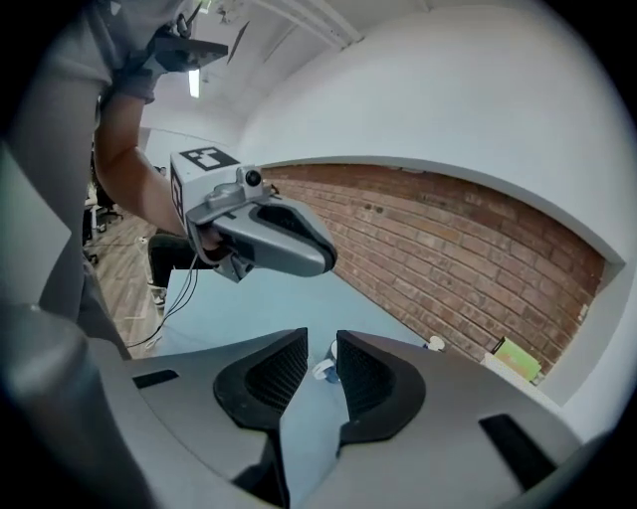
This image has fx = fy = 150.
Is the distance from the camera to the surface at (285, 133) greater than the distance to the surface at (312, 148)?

yes

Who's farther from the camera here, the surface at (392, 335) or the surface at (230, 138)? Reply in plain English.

In this photo, of the surface at (392, 335) and the surface at (230, 138), the more distant one is the surface at (230, 138).

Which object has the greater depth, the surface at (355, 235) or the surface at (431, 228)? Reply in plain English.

Between the surface at (355, 235) and the surface at (431, 228), the object deeper in the scene is the surface at (355, 235).

